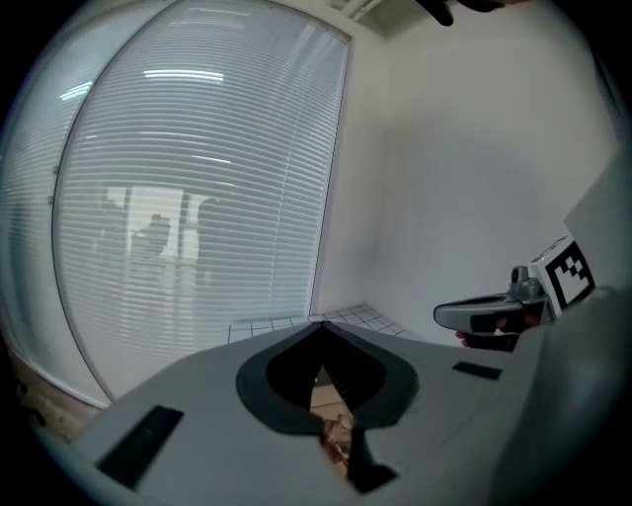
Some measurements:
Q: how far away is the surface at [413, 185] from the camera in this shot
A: 20.0 inches
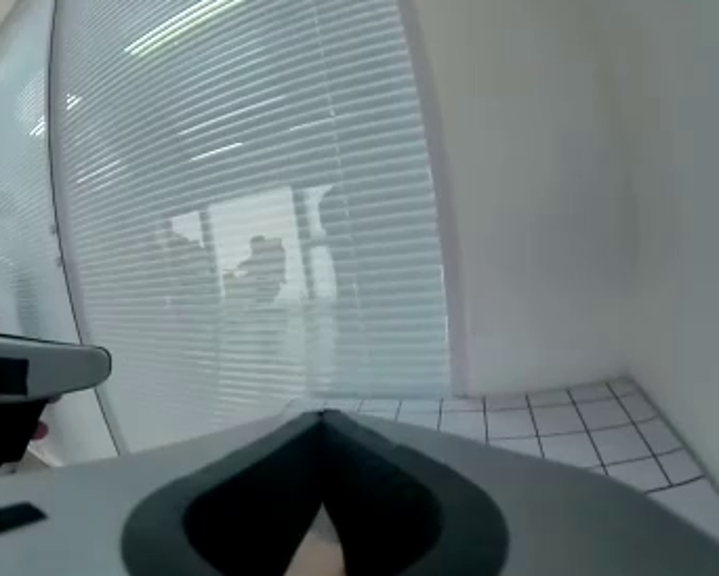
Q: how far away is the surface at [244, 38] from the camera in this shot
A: 18.5 inches
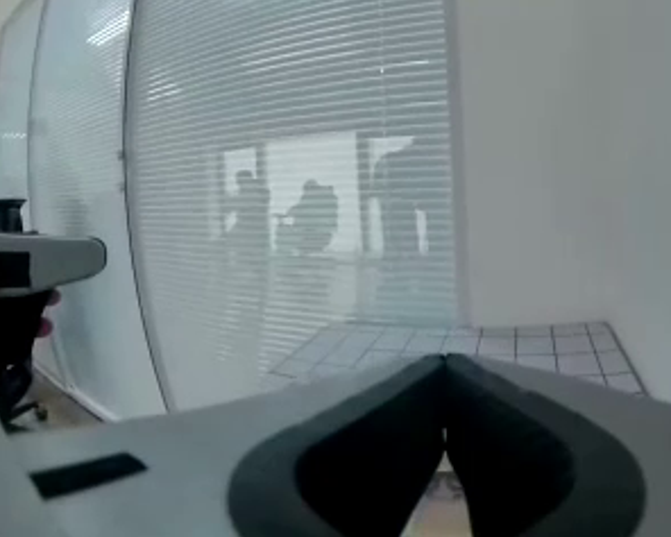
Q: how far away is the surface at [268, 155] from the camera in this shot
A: 32.2 inches
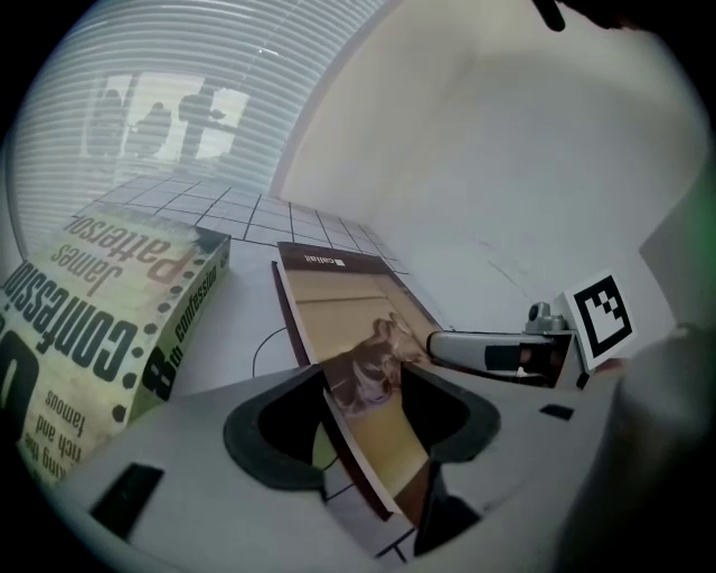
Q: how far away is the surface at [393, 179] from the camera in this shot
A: 16.8 inches
